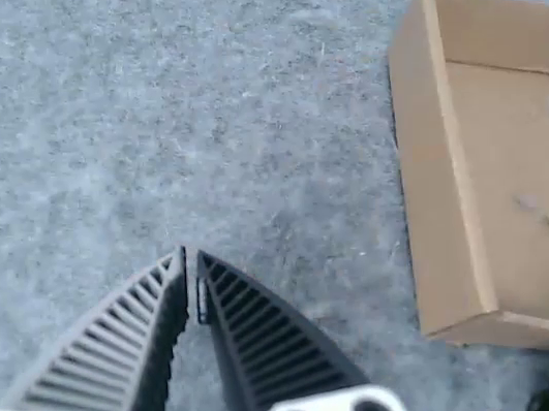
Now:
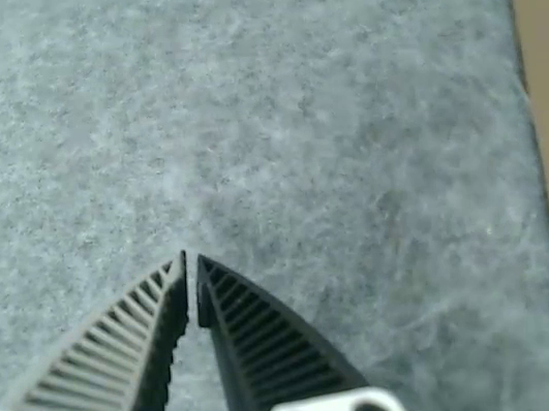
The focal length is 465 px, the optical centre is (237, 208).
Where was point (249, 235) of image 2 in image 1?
[154, 240]
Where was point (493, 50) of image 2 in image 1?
[375, 111]
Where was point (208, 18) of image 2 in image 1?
[139, 52]
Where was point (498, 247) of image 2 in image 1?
[369, 267]
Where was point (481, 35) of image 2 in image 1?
[366, 99]
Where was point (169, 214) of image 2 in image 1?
[79, 214]
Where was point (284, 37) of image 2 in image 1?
[205, 78]
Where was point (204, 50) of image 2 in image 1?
[132, 78]
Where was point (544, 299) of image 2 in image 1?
[404, 314]
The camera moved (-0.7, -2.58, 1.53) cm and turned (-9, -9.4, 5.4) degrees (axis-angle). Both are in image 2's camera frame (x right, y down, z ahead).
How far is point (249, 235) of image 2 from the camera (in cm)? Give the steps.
In image 1: (154, 240)
Lens distortion: small
Without the rotation = (154, 240) rotated by (9, 9.4, -5.4) degrees = (231, 171)
Shift in y = 171 - 235 = -64 px
Pixels from centre = 171 - 208 = -37 px
Depth = (focal length * move down - pixels from centre * move ahead) / shift = (465 * (-2.58) - (-37) * 1.53) / (-64) = (-1199.7 - (-56.61)) / (-64) = -1143.09 / (-64) = 17.9 cm
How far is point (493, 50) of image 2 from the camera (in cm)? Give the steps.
In image 1: (375, 111)
Lens distortion: small
Without the rotation = (375, 111) rotated by (9, 9.4, -5.4) degrees = (458, 4)
Shift in y = 4 - 50 = -46 px
Pixels from centre = 4 - 208 = -204 px
Depth = (focal length * move down - pixels from centre * move ahead) / shift = (465 * (-2.58) - (-204) * 1.53) / (-46) = (-1199.7 - (-312.12)) / (-46) = -887.58 / (-46) = 19.3 cm
